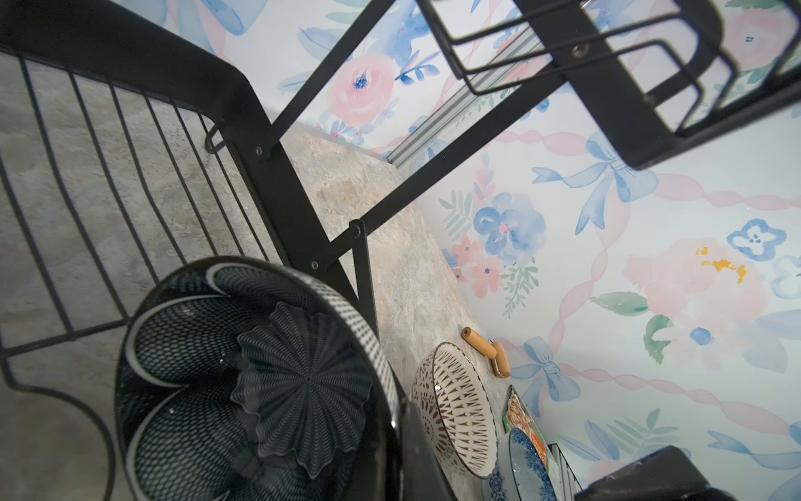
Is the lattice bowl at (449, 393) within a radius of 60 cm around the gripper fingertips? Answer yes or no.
yes
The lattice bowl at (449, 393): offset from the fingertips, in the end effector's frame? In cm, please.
It's 6.2 cm right, 18.9 cm down and 15.7 cm forward in the gripper's frame.
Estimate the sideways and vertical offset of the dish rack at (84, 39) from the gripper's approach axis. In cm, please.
The sideways and vertical offset from the gripper's axis to the dish rack at (84, 39) is 17.0 cm left and 11.8 cm up.
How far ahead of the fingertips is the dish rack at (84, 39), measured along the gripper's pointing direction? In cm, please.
Something like 12.5 cm.
